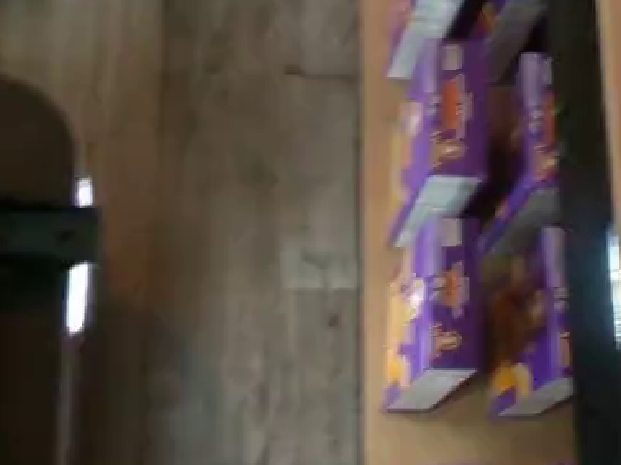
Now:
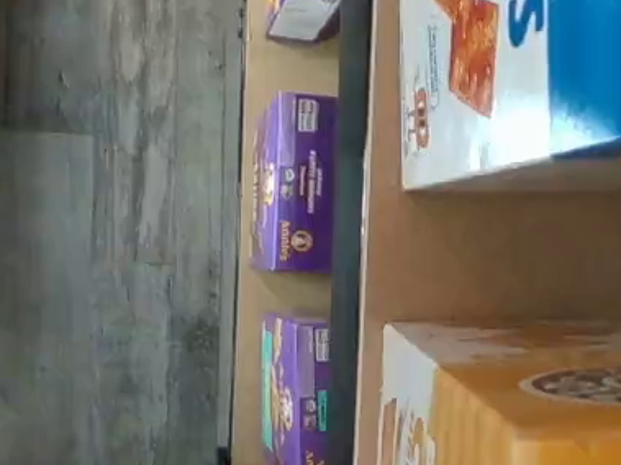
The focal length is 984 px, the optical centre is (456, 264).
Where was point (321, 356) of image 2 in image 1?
out of view
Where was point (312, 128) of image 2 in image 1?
out of view
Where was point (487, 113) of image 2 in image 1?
out of view
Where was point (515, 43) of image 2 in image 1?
out of view
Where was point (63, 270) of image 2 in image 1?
out of view
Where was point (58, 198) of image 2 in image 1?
out of view
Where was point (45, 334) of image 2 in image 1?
out of view
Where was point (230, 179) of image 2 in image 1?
out of view
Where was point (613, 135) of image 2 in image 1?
out of view
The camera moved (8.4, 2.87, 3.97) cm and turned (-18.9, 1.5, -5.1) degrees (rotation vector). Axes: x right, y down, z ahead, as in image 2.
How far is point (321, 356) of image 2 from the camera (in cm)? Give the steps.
In image 1: out of view, so can't triangulate
Depth by eye ≈ 77.3 cm
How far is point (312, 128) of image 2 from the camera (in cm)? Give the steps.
In image 1: out of view, so can't triangulate
Depth by eye ≈ 76.8 cm
